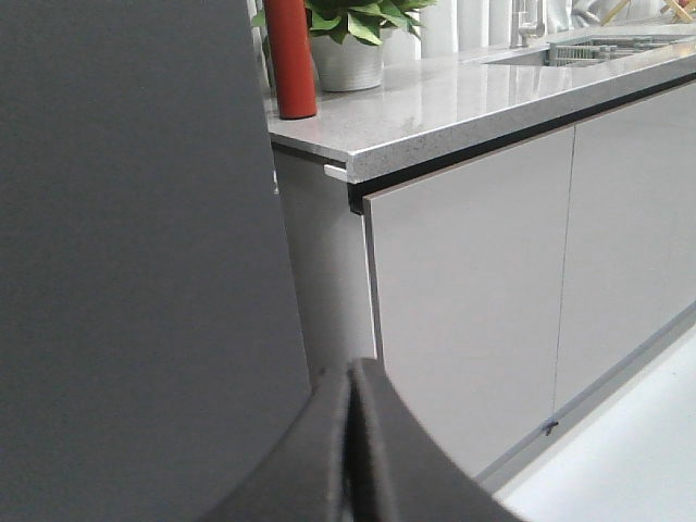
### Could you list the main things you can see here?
Counter, cabinets, red cylinder, potted plant, sink, faucet, dark gray panel, gripper

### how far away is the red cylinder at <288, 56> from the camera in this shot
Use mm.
850 mm or so.

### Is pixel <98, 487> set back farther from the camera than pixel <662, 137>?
no

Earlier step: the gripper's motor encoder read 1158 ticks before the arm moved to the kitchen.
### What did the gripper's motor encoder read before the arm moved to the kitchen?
The gripper's motor encoder read 1158 ticks.

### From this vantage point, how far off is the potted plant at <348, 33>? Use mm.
1035 mm from the camera.

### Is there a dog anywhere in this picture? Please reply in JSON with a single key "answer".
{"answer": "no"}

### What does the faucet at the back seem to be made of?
Shiny metal

